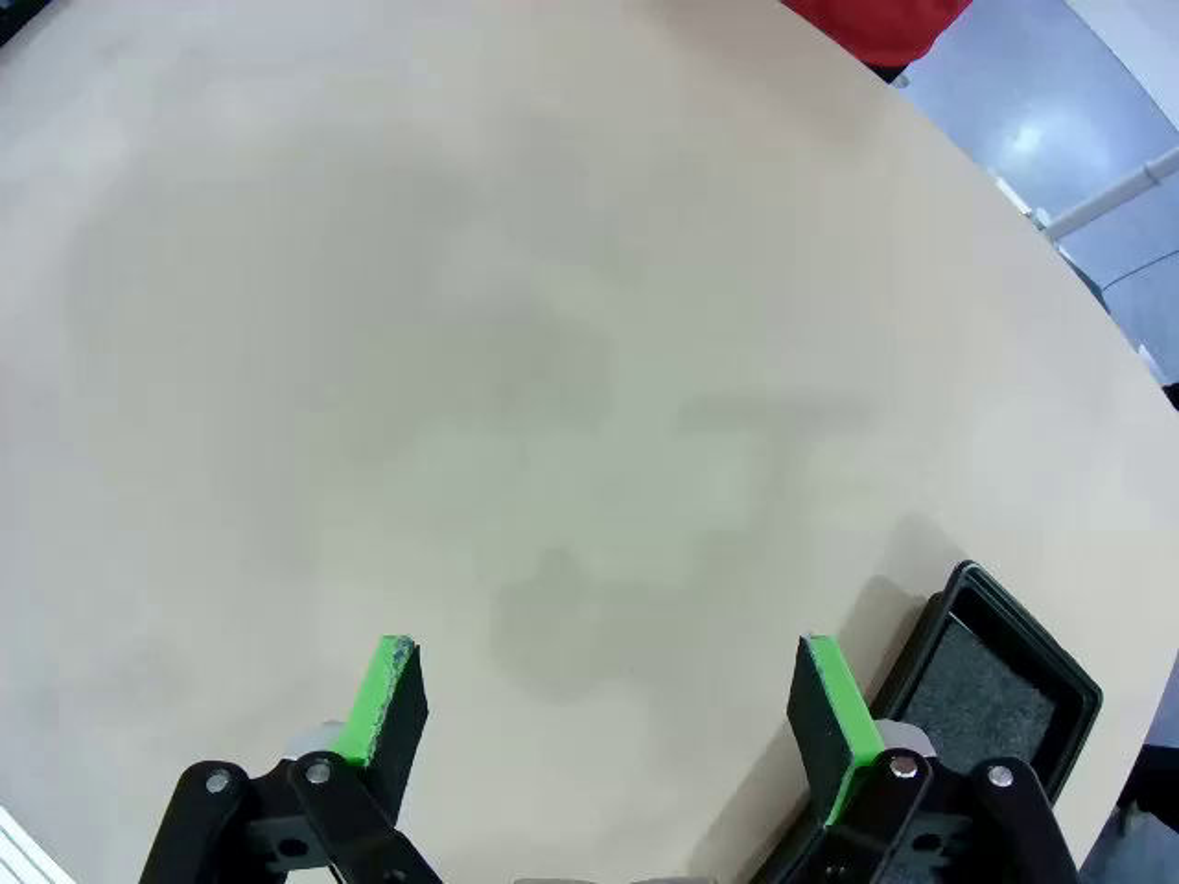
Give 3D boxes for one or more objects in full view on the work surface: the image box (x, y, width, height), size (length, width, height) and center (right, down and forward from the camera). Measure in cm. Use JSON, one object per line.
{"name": "black plastic tray", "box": [871, 562, 231, 239], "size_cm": [15.2, 7.7, 2.9], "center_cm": [19.7, 11.8, 26.0]}

